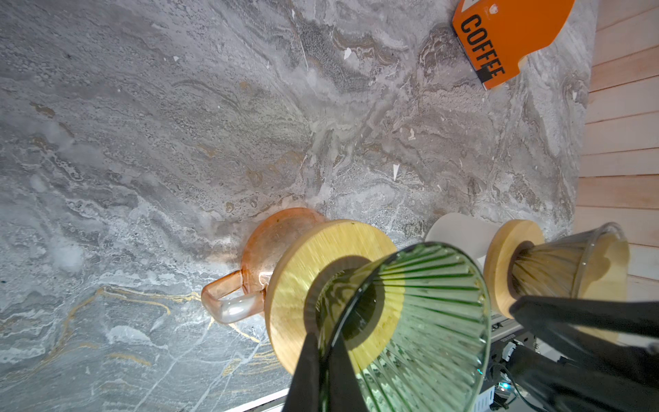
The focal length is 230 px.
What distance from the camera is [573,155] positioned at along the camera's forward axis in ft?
1.639

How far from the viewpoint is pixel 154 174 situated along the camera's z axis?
180 mm

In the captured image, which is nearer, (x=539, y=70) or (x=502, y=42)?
(x=502, y=42)

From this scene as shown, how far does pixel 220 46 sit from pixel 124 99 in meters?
0.082

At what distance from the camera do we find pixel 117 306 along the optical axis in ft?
0.581

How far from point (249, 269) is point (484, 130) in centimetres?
38.5

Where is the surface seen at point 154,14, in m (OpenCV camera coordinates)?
(-0.125, -0.137, 0.172)

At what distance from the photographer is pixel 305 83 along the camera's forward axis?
226 mm

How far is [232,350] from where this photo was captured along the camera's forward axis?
0.218m

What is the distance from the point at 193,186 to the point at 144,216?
4.0 centimetres

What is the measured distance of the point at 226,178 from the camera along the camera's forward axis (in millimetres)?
202

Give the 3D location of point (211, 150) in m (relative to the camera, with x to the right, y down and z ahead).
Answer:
(-0.094, -0.049, 0.196)

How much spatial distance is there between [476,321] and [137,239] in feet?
0.767

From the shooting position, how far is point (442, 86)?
30.7 cm

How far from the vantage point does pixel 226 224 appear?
0.206 meters

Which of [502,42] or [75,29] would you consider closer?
[75,29]

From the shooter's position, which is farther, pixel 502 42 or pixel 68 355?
pixel 502 42
